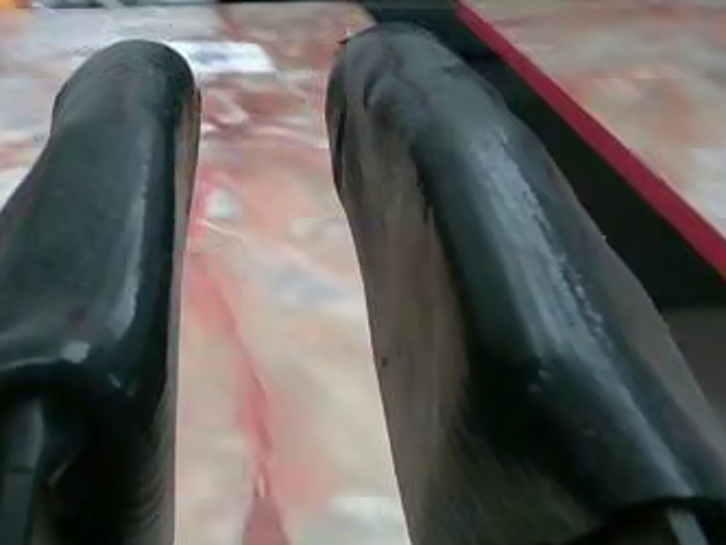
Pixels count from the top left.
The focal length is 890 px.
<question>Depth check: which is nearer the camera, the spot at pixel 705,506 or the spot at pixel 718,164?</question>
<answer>the spot at pixel 705,506</answer>
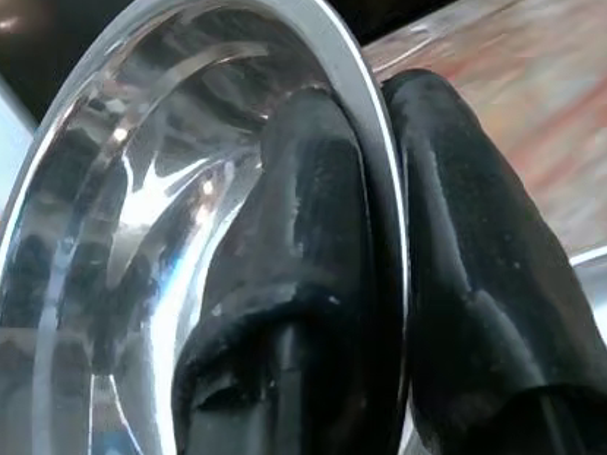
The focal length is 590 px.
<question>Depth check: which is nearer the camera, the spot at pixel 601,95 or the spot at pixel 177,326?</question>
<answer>the spot at pixel 177,326</answer>
